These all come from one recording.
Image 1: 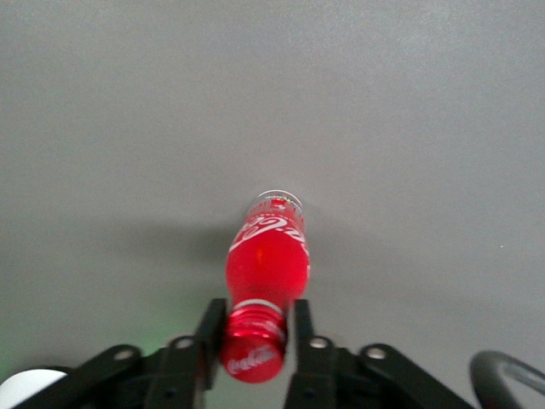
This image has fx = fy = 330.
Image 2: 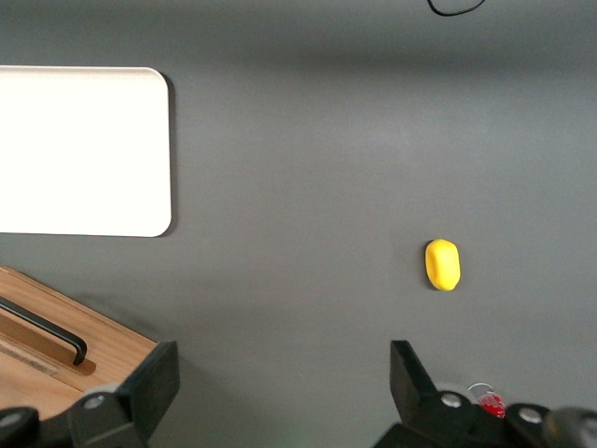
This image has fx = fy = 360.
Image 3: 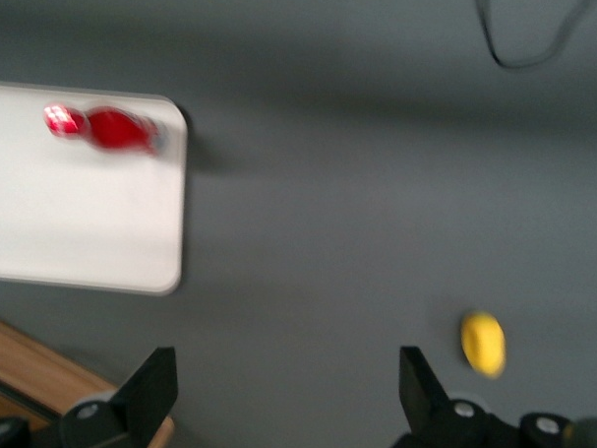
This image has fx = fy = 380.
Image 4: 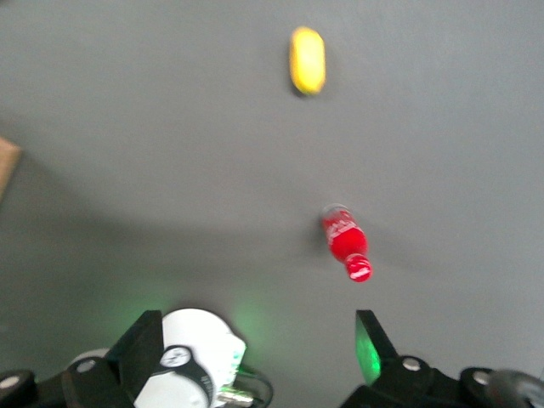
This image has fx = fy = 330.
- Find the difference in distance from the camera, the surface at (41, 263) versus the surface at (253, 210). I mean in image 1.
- Approximately 8.2 cm.
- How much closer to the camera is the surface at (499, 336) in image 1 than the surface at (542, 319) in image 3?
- 21.5 cm.
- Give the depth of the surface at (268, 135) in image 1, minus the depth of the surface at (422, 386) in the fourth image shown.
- 19.9 cm.
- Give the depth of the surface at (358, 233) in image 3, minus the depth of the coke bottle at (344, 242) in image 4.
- 12.0 cm.
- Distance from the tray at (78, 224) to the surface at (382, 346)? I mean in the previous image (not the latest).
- Approximately 47.0 cm.
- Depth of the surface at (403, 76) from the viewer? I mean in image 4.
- Approximately 48.7 cm.
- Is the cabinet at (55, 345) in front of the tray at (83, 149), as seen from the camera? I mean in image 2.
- Yes.
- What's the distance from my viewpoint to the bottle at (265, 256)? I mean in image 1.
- Approximately 16.6 cm.
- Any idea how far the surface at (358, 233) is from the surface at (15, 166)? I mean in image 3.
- Approximately 48.4 cm.
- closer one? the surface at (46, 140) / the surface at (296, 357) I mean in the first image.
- The surface at (296, 357).
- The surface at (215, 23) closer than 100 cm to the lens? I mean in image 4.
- Yes.
